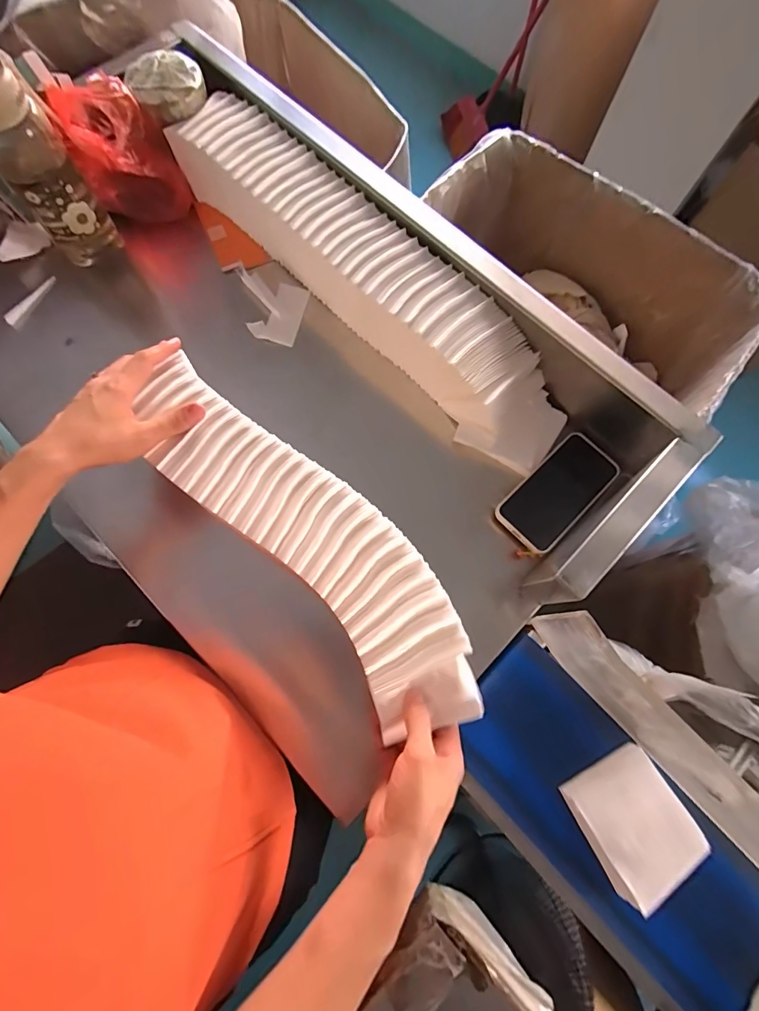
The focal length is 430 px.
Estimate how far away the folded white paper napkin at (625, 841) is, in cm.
40.6
